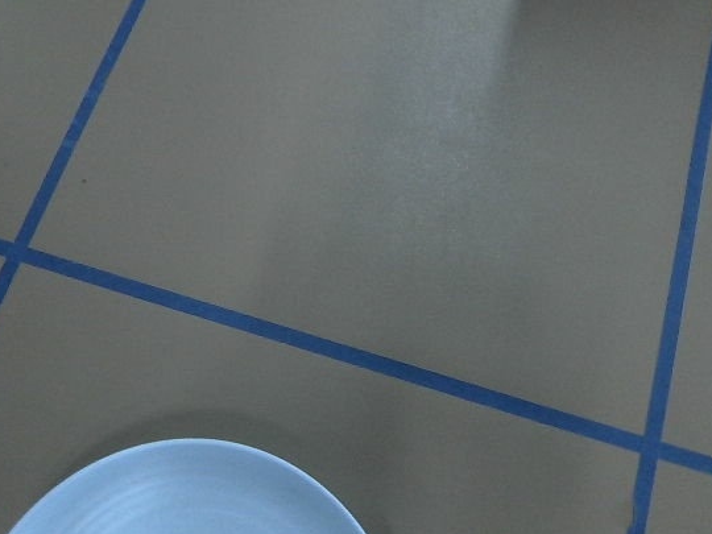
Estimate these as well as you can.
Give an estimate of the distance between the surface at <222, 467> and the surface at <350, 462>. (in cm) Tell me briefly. Somewhere around 7.2 cm.
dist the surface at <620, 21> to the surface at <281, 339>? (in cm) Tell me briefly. Roughly 32.2 cm.
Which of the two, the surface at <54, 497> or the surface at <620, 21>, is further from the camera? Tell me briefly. The surface at <620, 21> is the more distant one.
